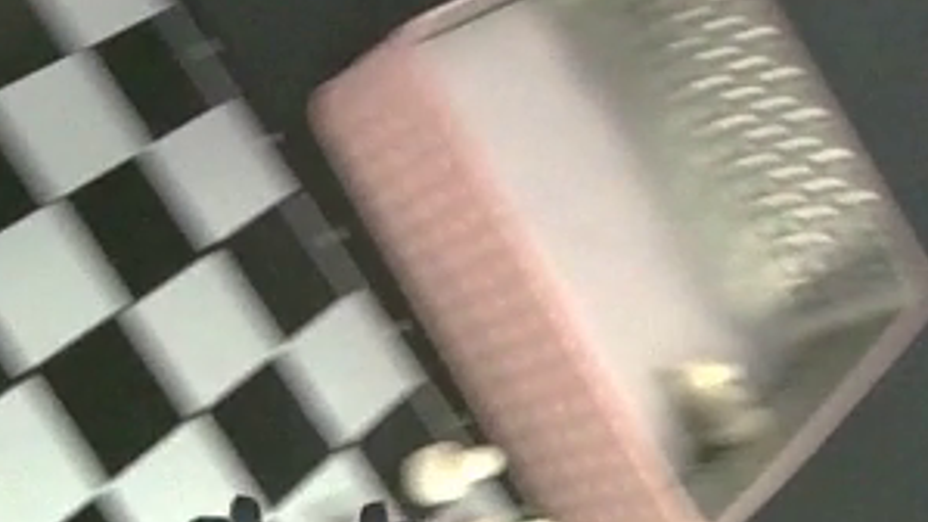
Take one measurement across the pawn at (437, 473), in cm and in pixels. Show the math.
Actual span ≈ 2.6 cm
Opposite edges: (401, 473), (498, 473)
Apparent span = 498 - 401 = 97 px
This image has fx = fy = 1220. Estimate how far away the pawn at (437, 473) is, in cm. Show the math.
Depth = focal length * actual span / apparent span = 1220 * 2.6 / 97 = 32.7 cm
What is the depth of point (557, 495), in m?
0.37
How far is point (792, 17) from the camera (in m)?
0.55
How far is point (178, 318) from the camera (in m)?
0.31
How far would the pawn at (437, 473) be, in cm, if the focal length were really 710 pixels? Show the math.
Depth = focal length * actual span / apparent span = 710 * 2.6 / 97 = 19.0 cm
